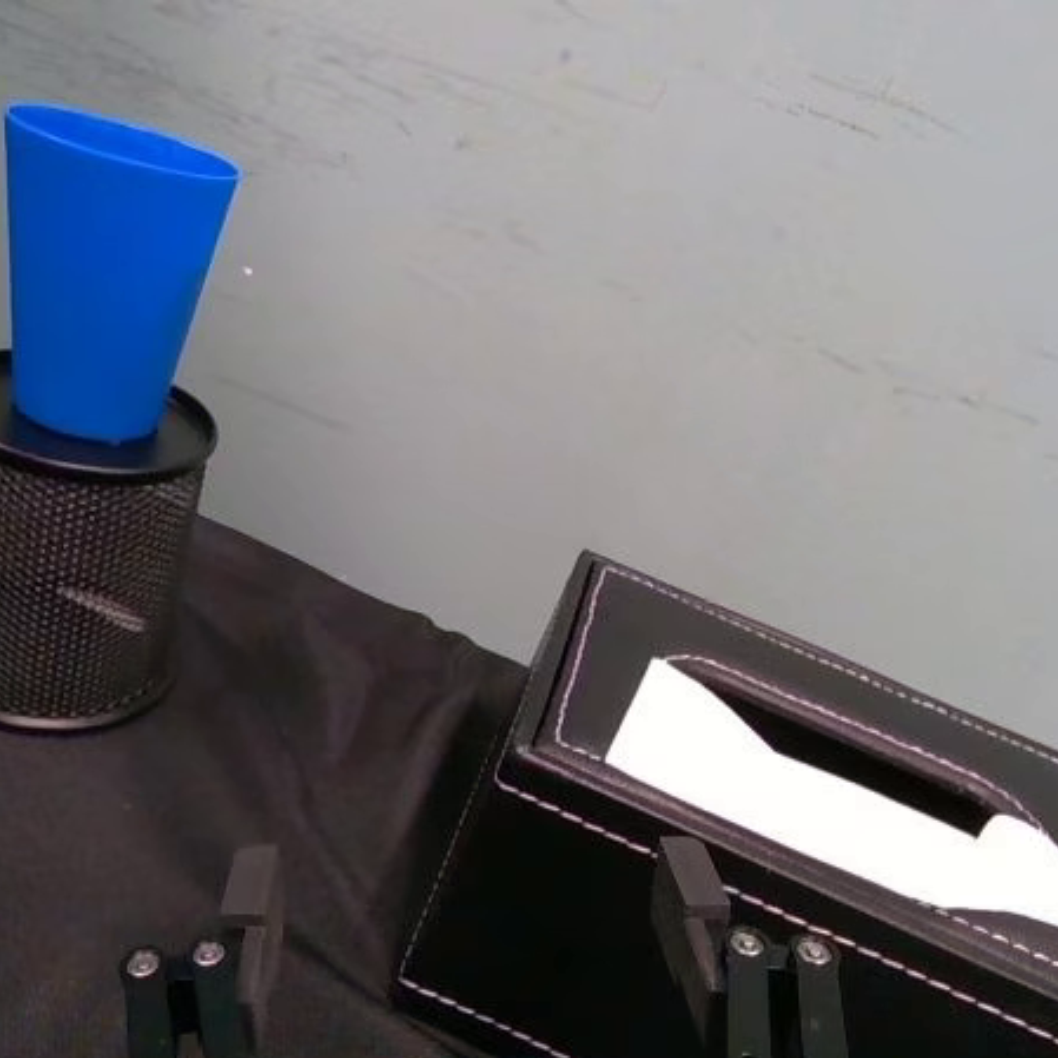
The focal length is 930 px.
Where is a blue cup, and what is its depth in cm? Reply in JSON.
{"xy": [109, 269], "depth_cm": 24.2}
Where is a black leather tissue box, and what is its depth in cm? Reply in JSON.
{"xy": [781, 875], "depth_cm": 20.0}
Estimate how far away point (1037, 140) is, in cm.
53.4
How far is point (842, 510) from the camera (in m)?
0.645
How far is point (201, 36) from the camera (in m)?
0.655
